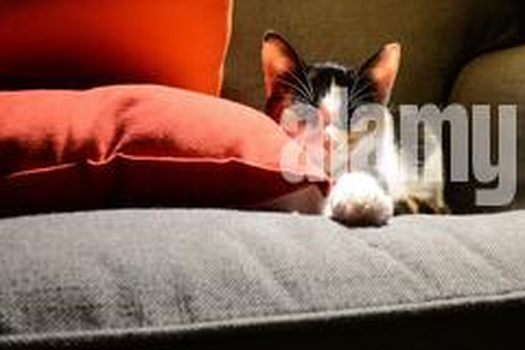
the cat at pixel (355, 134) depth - 101.5 cm.
